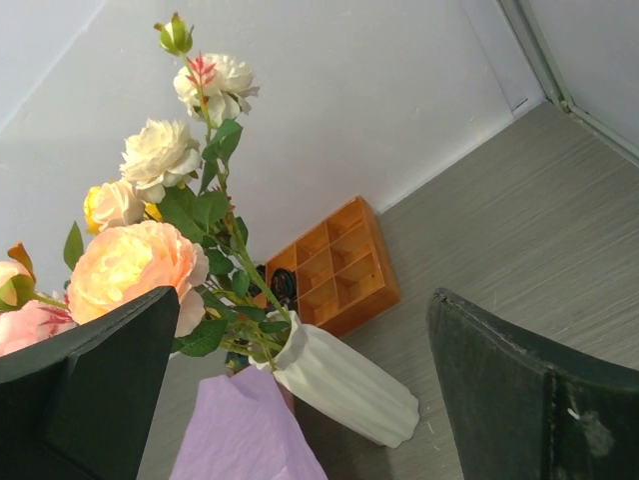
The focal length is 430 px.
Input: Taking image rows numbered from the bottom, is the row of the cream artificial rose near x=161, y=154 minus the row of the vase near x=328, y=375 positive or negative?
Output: positive
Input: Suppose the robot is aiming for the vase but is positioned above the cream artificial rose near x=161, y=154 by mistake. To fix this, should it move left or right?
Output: right
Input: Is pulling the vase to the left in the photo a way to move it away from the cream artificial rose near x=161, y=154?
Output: no
